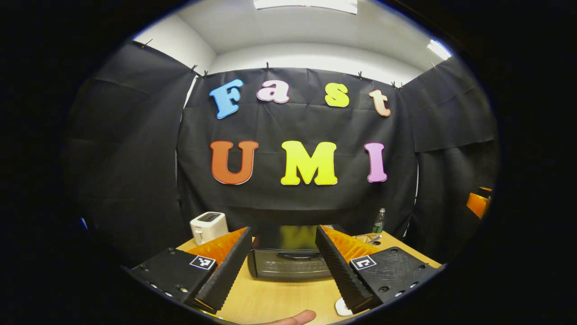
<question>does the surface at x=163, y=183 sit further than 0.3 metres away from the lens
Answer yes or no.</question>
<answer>Yes</answer>
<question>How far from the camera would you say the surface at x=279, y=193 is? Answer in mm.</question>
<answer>That's 815 millimetres.</answer>
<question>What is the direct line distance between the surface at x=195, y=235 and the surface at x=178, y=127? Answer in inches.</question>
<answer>Estimated: 31.1 inches.</answer>
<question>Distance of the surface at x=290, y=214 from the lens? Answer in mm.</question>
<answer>The surface at x=290, y=214 sits about 794 millimetres away.</answer>
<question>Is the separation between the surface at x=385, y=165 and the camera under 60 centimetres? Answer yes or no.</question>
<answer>No</answer>
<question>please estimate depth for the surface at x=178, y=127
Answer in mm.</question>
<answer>I'd estimate 760 millimetres.</answer>
